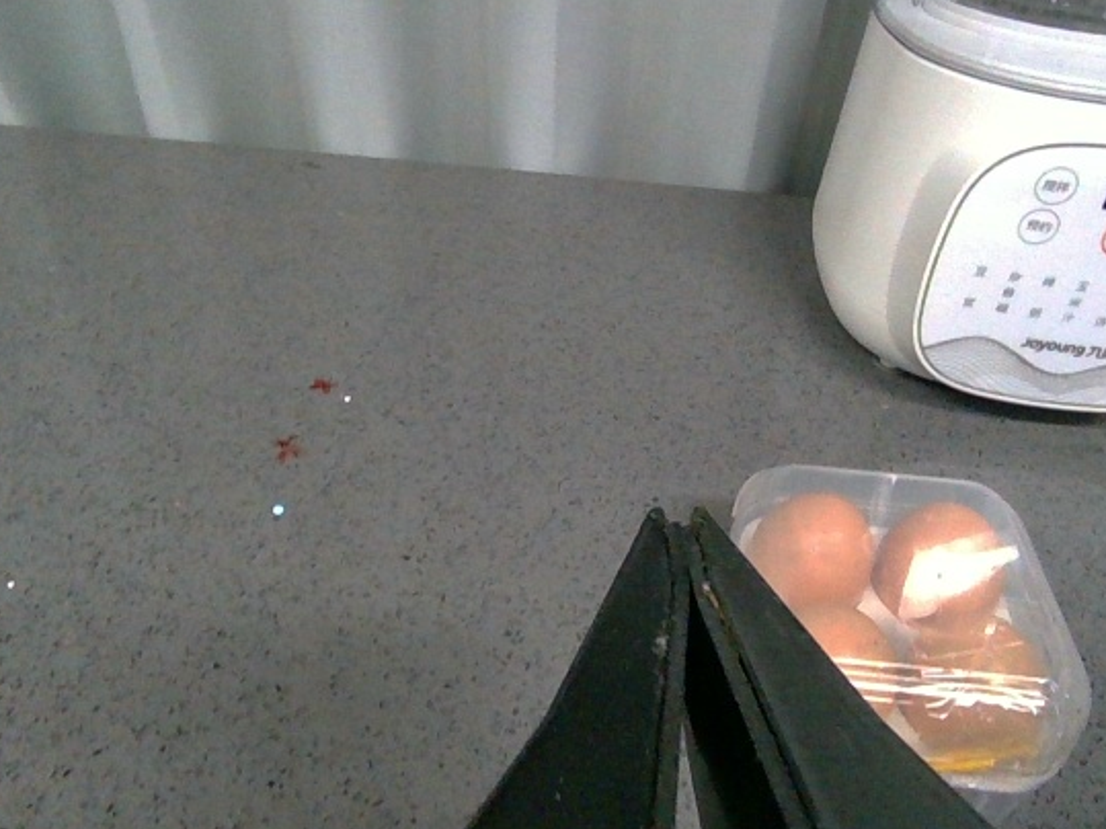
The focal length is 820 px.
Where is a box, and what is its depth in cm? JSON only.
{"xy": [977, 678], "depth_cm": 22.8}
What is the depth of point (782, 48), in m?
0.571
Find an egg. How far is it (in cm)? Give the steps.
Position in the image: (936, 575)
Edges: (881, 542), (1001, 589)
Size in pixels = sqrt((1001 - 881)^2 + (589 - 542)^2) = 129 px
Actual size: about 4.0 cm
Depth = focal length * actual size / size in pixels = 820 * 4.0 / 129 = 25.4 cm
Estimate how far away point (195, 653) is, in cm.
28.0
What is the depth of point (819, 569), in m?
0.268
